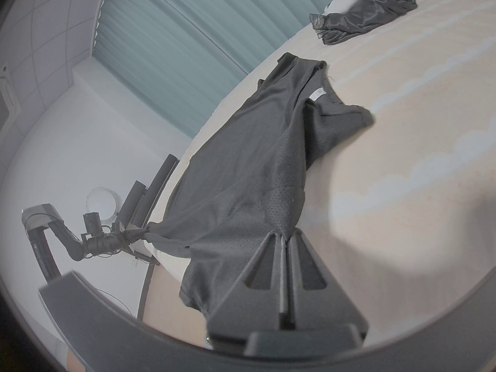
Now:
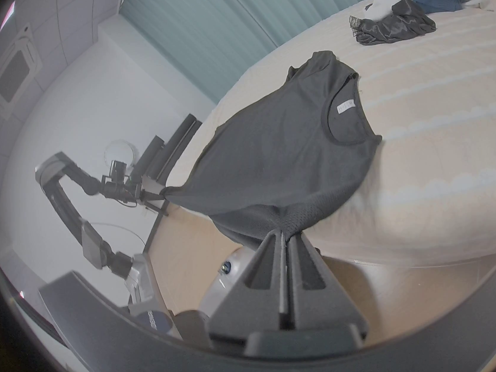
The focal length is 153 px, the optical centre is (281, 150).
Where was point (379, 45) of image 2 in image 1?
[352, 39]
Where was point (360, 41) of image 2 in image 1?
[328, 42]
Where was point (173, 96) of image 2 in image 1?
[150, 137]
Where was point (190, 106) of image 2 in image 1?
[169, 146]
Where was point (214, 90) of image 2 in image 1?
[191, 126]
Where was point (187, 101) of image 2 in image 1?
[165, 141]
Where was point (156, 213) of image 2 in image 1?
[146, 263]
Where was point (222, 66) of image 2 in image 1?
[197, 101]
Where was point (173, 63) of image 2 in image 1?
[148, 103]
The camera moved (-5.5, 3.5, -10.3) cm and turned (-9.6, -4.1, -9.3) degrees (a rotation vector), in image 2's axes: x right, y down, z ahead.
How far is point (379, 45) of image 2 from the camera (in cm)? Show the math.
In image 1: (352, 39)
Lens distortion: too large to triangulate
Estimated depth ≈ 29.7 cm
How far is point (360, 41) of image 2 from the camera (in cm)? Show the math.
In image 1: (328, 42)
Lens distortion: too large to triangulate
Estimated depth ≈ 35.1 cm
